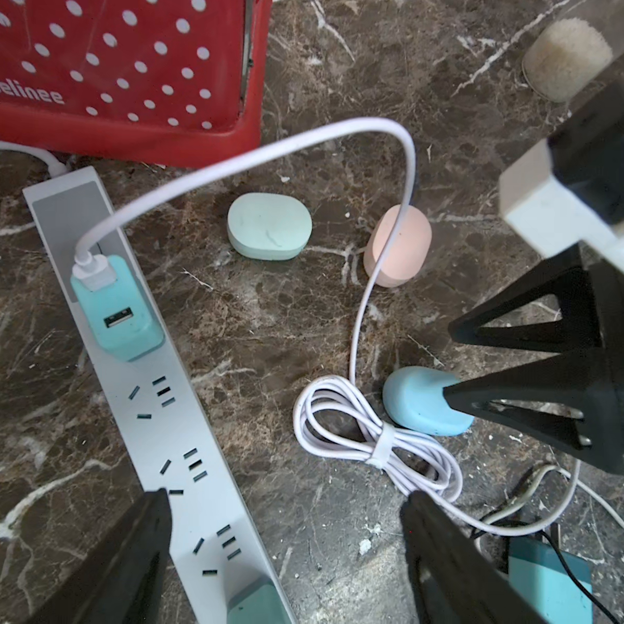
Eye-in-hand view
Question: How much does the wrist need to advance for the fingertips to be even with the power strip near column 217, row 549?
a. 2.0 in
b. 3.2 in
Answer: a. 2.0 in

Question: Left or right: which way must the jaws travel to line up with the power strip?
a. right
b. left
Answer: b. left

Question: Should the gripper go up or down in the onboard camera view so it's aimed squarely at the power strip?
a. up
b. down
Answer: b. down

